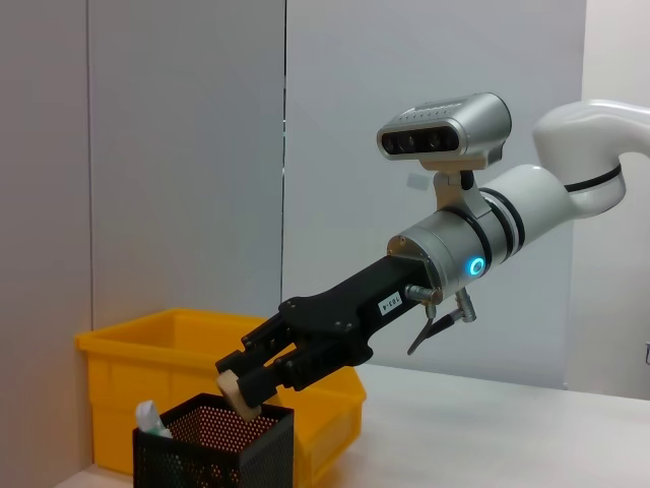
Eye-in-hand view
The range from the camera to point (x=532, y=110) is 80 centimeters.
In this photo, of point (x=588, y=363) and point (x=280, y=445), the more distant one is point (x=588, y=363).
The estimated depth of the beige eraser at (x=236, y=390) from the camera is 39 centimeters.
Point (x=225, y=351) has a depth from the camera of 62 centimeters.
